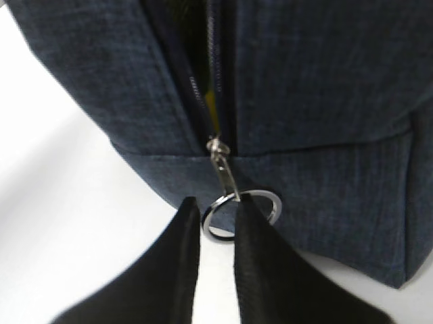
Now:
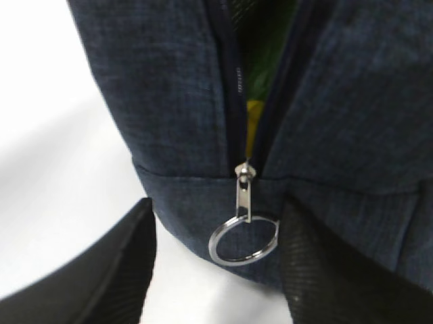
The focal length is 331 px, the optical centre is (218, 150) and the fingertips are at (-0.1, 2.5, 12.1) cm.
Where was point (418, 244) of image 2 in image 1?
[422, 181]
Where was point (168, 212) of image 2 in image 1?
[161, 188]
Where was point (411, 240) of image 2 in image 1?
[415, 180]
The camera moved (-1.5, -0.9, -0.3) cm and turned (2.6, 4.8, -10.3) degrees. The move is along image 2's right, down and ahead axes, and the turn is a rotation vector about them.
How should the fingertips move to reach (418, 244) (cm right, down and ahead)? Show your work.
Same point in image 1: (422, 181)
Lens distortion: small
Corrected for the turn = (422, 181) rotated by (-2.6, -4.8, 10.3) degrees = (377, 227)
Shift in x = 377 - 418 = -41 px
Pixels from centre = 377 - 218 = 159 px
Depth = (focal length * move right - pixels from centre * move ahead) / shift = (331 * (-1.5) - 159 * (-0.3)) / (-41) = (-496.5 - (-47.7)) / (-41) = -448.8 / (-41) = 10.9 cm
Right of the camera = (x - centre x) * depth / focal length = (418 - 218) * 10.9 / 331 = 6.6 cm
Down from the camera = (y - centre y) * depth / focal length = (244 - 150) * 10.9 / 331 = 3.1 cm
From the fingertips = (right, down, depth) - fingertips = (6.6, 3.1, 10.9) - (-0.1, 2.5, 12.1) = (6.7, 0.6, -1.2) cm
If I closed now, would that point be between the fingertips? no
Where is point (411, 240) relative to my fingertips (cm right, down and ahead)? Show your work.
Same point in image 1: (415, 180)
Lens distortion: small
Corrected for the turn = (415, 180) rotated by (-2.6, -4.8, 10.3) degrees = (371, 225)
Shift in x = 371 - 411 = -40 px
Pixels from centre = 371 - 218 = 153 px
Depth = (focal length * move right - pixels from centre * move ahead) / shift = (331 * (-1.5) - 153 * (-0.3)) / (-40) = (-496.5 - (-45.9)) / (-40) = -450.6 / (-40) = 11.3 cm
Right of the camera = (x - centre x) * depth / focal length = (411 - 218) * 11.3 / 331 = 6.6 cm
Down from the camera = (y - centre y) * depth / focal length = (240 - 150) * 11.3 / 331 = 3.1 cm
From the fingertips = (right, down, depth) - fingertips = (6.6, 3.1, 11.3) - (-0.1, 2.5, 12.1) = (6.7, 0.6, -0.8) cm
If I closed now, would that point be between the fingertips? no
